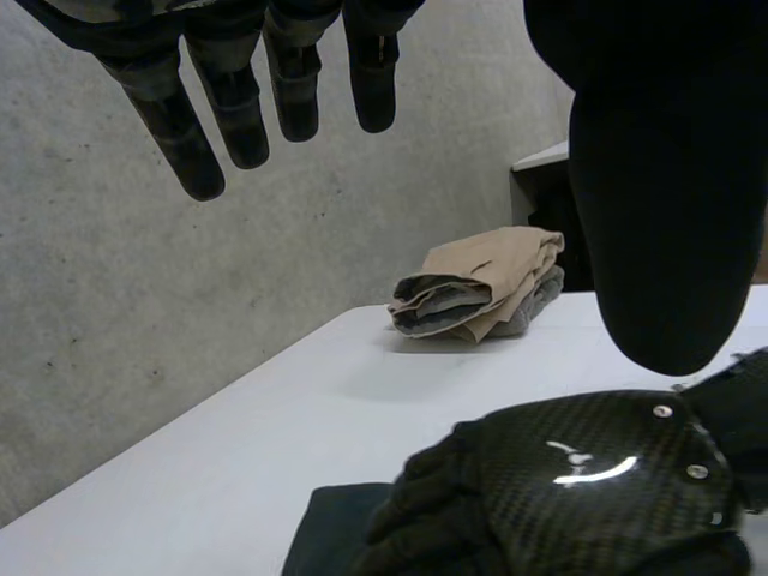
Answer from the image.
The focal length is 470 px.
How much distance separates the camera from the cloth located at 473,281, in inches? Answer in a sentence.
From where the picture was taken, the cloth located at 473,281 is about 22.7 in away.
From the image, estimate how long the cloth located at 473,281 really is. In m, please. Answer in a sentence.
The span of the cloth located at 473,281 along its longest direction is 0.238 m.
